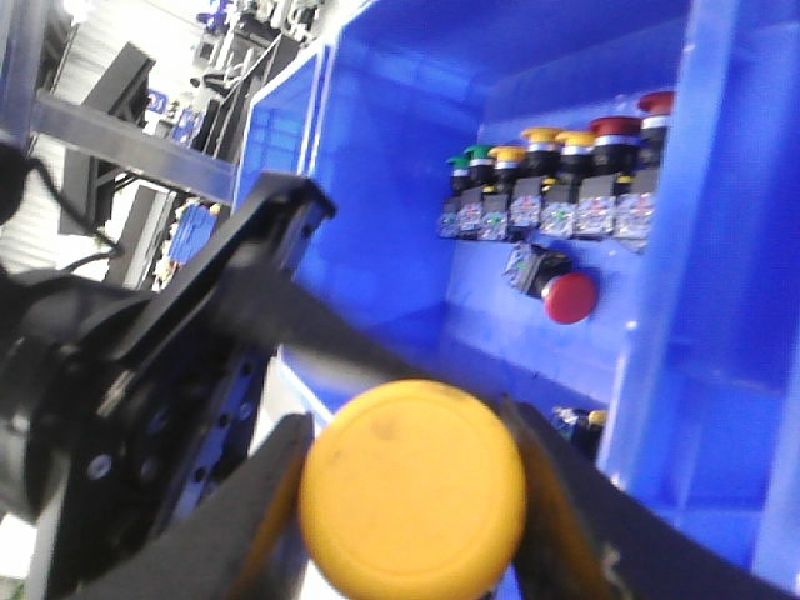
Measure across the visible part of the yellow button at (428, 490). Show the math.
Physical size ~ 3.6 cm
Endpoints: (300, 490), (524, 490)
Size in the image = 524 - 300 = 224 px
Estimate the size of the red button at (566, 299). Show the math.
Physical size ~ 3.6 cm
Endpoints: (545, 306), (596, 290)
Size in the image = sqrt((596 - 545)**2 + (306 - 290)**2) = 53 px
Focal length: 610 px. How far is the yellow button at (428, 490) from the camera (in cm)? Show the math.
Distance = focal length * physical size / size in the image = 610 * 3.6 / 224 = 9.8 cm
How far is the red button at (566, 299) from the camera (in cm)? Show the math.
Distance = focal length * physical size / size in the image = 610 * 3.6 / 53 = 41.4 cm
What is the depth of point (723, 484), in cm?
19.6
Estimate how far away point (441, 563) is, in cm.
9.3
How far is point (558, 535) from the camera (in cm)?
8.3
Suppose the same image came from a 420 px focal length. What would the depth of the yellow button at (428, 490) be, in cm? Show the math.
Distance = focal length * physical size / size in the image = 420 * 3.6 / 224 = 6.8 cm
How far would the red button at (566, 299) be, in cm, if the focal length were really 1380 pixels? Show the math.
Distance = focal length * physical size / size in the image = 1380 * 3.6 / 53 = 93.7 cm
